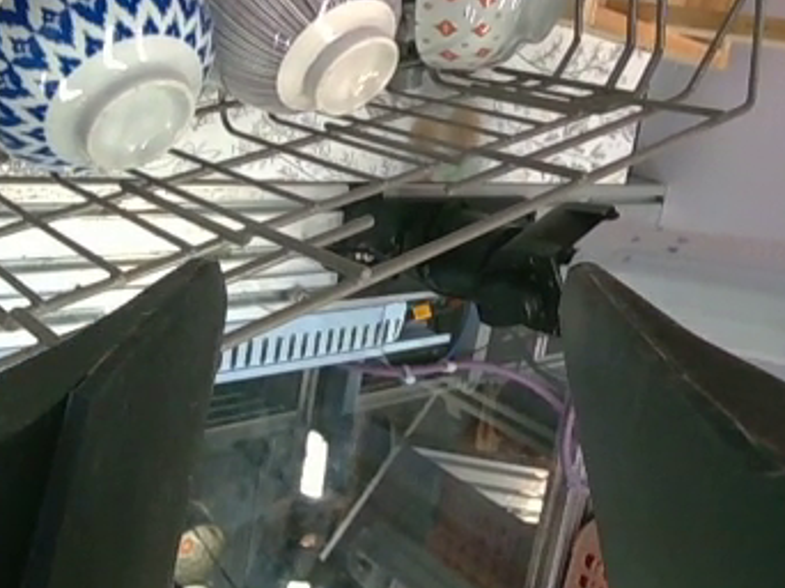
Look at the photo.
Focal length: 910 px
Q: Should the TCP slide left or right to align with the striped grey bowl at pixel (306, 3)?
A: Left
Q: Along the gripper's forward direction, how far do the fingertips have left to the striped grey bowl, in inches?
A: Approx. 9.5in
